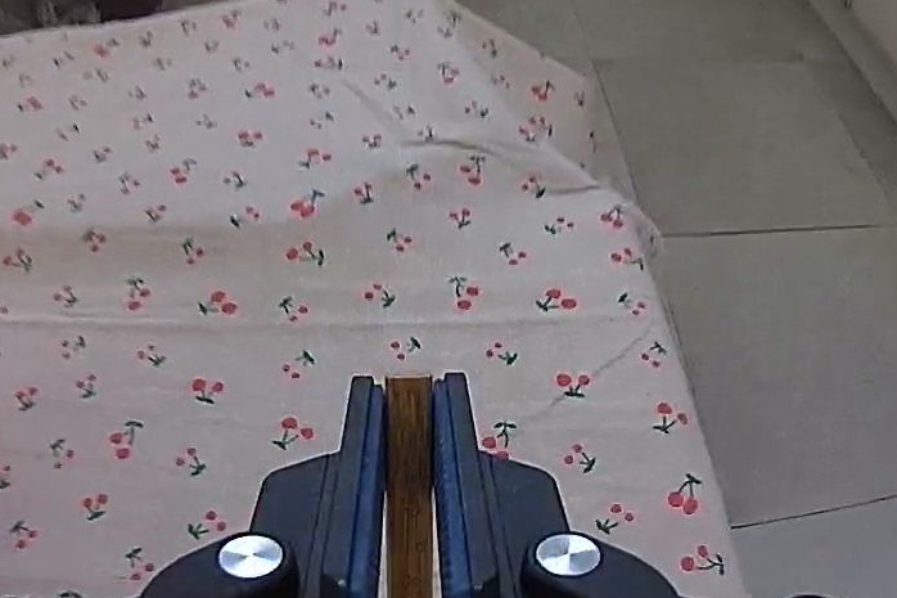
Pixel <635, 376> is 0.0 centimetres above the work surface.
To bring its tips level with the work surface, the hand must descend 15.8 centimetres.
